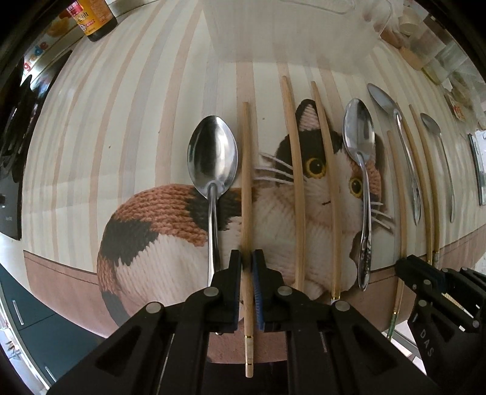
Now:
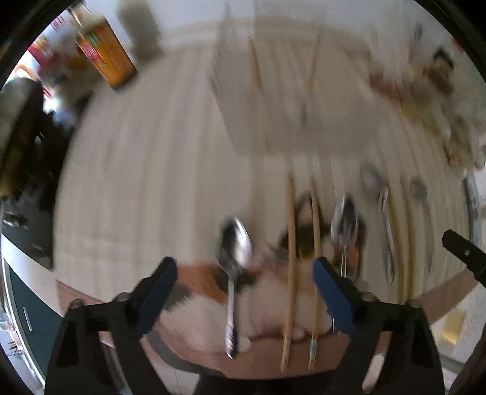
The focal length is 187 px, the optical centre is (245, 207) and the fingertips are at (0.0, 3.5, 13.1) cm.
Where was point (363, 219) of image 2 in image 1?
[380, 136]
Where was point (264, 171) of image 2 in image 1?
[253, 74]
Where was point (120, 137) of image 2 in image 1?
[93, 73]
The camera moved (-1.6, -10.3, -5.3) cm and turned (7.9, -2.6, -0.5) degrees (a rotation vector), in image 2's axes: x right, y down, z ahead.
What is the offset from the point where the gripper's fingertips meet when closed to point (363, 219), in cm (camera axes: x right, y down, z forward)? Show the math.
Same point in image 1: (380, 136)
Lens distortion: too large to triangulate
Depth by eye ≈ 18.3 cm
Right of the camera ≈ 13.6 cm
Down from the camera ≈ 1.5 cm
Offset = (right, down, depth) − fingertips = (13.6, 1.5, 18.3) − (0.0, 3.5, 13.1) = (13.6, -2.0, 5.2) cm
Between the fingers? no
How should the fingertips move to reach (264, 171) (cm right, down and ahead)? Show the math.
Same point in image 1: (253, 74)
Lens distortion: too large to triangulate
Depth by eye ≈ 19.8 cm
Right of the camera = (x − centre x) × depth / focal length = (264 − 245) × 19.8 / 187 = 2.0 cm
Down from the camera = (y − centre y) × depth / focal length = (171 − 207) × 19.8 / 187 = -3.8 cm
Offset = (right, down, depth) − fingertips = (2.0, -3.8, 19.8) − (0.0, 3.5, 13.1) = (2.0, -7.3, 6.7) cm
Between the fingers? no
